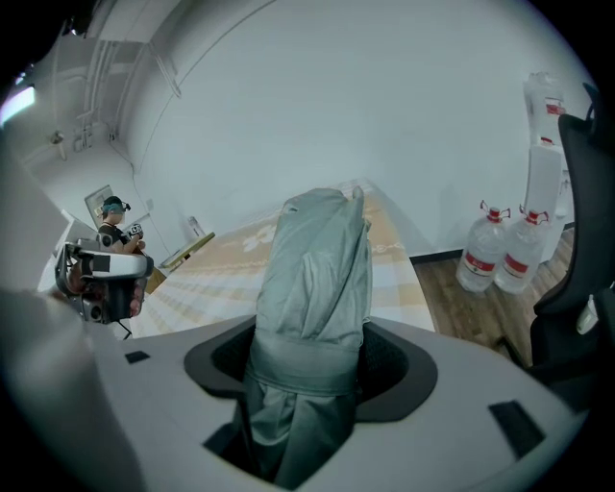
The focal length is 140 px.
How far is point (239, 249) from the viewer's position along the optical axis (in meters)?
0.495

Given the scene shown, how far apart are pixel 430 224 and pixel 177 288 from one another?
137.9cm

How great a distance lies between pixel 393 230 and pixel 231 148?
1.162 metres

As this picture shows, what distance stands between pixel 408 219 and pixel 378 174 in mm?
354

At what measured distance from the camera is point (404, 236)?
2.861 ft

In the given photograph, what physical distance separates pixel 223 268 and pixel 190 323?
19.3cm

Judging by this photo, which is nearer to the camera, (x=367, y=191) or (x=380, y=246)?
(x=380, y=246)

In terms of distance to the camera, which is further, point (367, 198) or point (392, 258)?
point (367, 198)

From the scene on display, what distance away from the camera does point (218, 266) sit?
43.7 centimetres

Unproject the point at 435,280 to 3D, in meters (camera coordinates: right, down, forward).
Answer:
(0.857, 0.240, 0.749)

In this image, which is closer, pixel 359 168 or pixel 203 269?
pixel 203 269

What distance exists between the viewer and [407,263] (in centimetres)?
17.5

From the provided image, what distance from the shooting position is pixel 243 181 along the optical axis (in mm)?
1012

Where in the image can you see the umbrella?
(317, 280)

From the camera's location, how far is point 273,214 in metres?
0.752

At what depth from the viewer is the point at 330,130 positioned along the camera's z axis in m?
0.676

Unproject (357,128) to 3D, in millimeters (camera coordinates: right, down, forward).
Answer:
(281, -617, 630)

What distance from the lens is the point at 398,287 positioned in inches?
6.04
